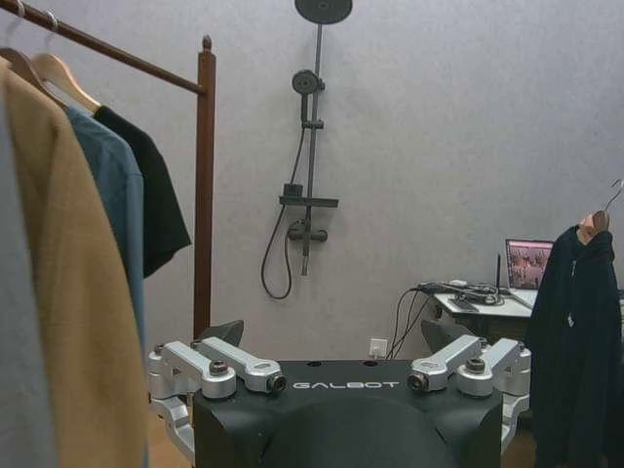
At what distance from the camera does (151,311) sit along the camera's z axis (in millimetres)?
1932

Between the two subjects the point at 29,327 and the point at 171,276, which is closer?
the point at 29,327

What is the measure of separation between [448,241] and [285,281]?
830 millimetres

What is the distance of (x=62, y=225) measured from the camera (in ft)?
1.55

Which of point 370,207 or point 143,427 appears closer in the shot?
point 143,427

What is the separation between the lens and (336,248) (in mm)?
1906

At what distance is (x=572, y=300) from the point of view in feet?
3.43

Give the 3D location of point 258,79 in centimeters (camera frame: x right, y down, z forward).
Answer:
(-26.8, -76.9, 183.9)

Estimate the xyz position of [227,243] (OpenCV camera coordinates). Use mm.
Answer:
(-434, 20, 1917)

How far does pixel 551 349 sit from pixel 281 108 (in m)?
1.48

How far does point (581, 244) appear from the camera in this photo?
105.8 cm

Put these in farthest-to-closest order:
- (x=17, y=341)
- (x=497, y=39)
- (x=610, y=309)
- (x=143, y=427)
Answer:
(x=497, y=39), (x=610, y=309), (x=143, y=427), (x=17, y=341)

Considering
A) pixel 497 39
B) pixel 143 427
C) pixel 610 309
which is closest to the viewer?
pixel 143 427

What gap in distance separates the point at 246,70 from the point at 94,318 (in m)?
1.62

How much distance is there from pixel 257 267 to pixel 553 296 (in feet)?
4.16

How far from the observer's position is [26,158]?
454 mm

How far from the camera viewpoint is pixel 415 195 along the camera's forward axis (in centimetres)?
187.2

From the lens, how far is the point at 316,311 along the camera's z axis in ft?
6.36

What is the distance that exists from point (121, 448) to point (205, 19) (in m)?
1.88

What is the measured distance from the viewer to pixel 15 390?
15.75 inches

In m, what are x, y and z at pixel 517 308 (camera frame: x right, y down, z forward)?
(0.789, 0.270, 1.486)

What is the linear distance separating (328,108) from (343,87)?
0.12 meters

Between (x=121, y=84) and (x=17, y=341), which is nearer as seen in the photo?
(x=17, y=341)
